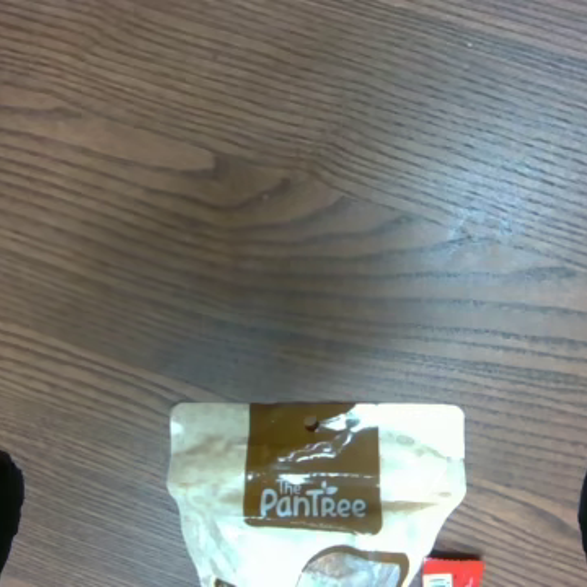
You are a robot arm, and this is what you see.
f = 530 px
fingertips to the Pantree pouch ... right by 0.01 metres, down by 0.14 metres, forward by 0.13 metres
